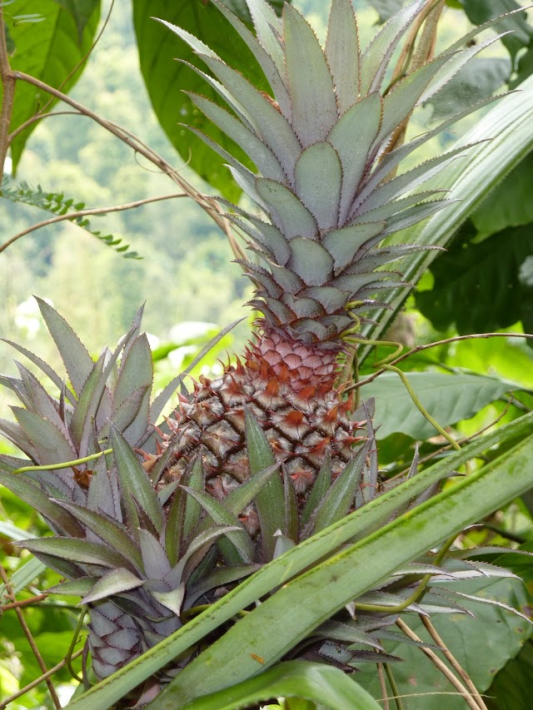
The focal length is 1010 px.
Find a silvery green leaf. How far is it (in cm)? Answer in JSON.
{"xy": [355, 149], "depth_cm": 55.7}
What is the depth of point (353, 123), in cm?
54.1
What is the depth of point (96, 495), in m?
0.529
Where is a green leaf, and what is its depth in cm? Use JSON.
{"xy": [270, 489], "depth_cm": 52.2}
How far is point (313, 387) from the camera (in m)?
0.568
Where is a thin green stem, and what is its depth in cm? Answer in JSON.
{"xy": [63, 464], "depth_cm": 53.2}
